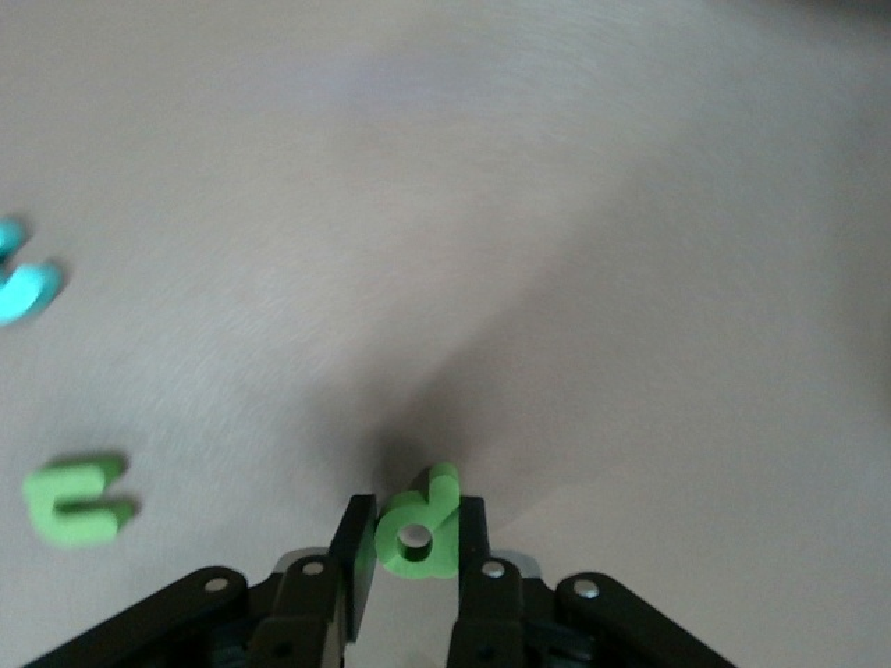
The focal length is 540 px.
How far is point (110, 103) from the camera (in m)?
0.137
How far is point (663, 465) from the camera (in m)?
0.161
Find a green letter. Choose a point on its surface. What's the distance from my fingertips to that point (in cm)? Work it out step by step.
Where the fingertips would meet: at (415, 544), depth ≈ 16.4 cm
Green letter: at (419, 522), depth ≈ 15.2 cm
Ahead = object depth - fingertip depth = 15.2 - 16.4 = -1.2 cm
Right of the fingertips ≈ 0.2 cm
Down from the fingertips ≈ -1.1 cm
Distance = √(ahead² + right² + down²) = √((-1.2)² + 0.2² + (-1.1)²) = 1.6 cm
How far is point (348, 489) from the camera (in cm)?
16.1
